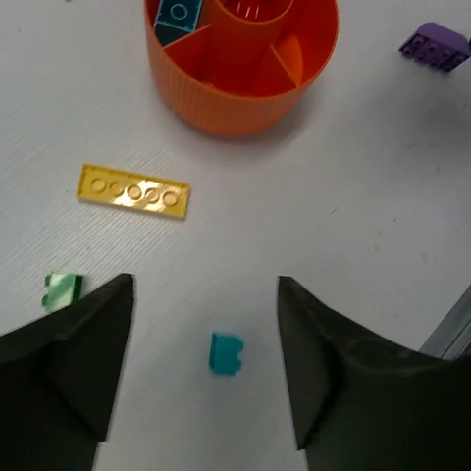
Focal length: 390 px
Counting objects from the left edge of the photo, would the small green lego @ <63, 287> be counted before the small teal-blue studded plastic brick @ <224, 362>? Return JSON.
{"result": "yes"}

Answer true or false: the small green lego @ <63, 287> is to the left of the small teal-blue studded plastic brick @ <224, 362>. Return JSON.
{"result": "true"}

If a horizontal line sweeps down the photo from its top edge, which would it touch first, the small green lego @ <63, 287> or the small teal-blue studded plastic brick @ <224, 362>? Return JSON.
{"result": "the small green lego"}

